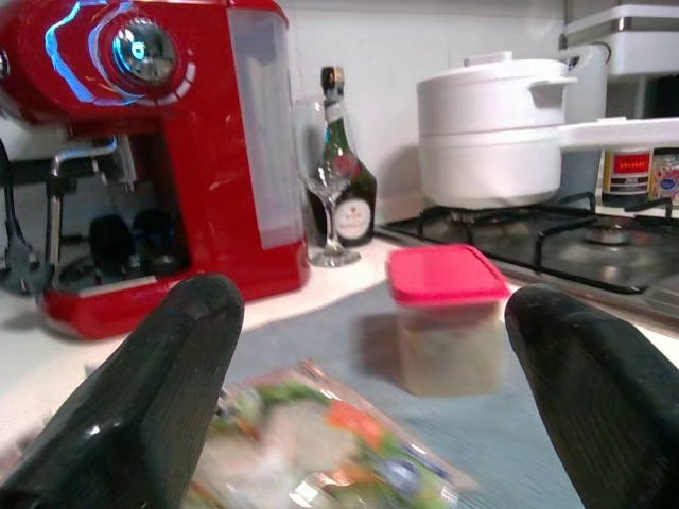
Q: depth of the bag seen at column 318, row 445
(Unit: inches) Just the number.
A: 7.0
Q: Let me know the depth of the point at column 352, row 414. (Unit: inches) Just the number.
A: 8.0
Q: How far is the point at column 412, row 224 from me, looking through this camera in inches? Just the number.
A: 26.7
Q: distance camera the point at column 232, row 415
(Unit: inches) Just the number.
A: 7.9
Q: How far away from the viewer does the point at column 121, row 141 sit in inches? Just the number.
A: 16.6
Q: Let me know how far beyond the point at column 629, row 327 the point at column 436, row 145 sits along the viewing direction. (Unit: inches) Just the number.
A: 19.7
Q: The point at column 51, row 344 is how far from the camera in inches? Just the number.
A: 15.2
